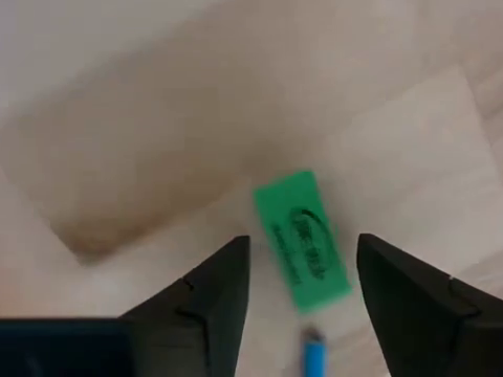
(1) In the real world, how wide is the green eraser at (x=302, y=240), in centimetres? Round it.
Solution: 2 centimetres
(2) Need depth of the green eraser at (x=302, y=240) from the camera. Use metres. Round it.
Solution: 0.11 metres
